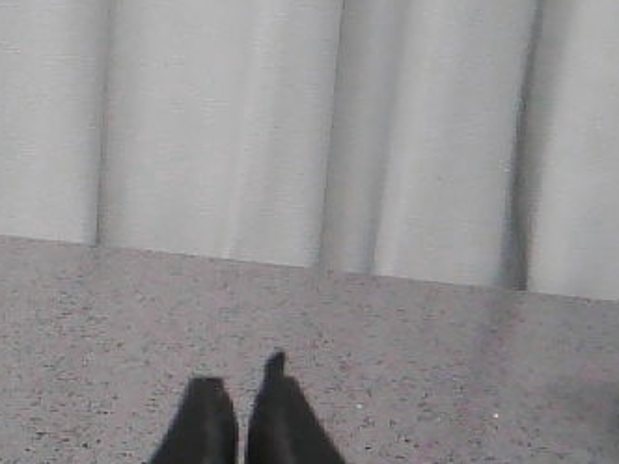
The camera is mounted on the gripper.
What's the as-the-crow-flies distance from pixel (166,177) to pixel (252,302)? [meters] 0.125 m
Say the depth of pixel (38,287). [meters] 0.544 m
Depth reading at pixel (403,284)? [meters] 0.652 m
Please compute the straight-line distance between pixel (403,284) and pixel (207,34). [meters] 0.220 m
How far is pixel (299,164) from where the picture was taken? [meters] 0.627 m
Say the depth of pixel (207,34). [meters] 0.609 m
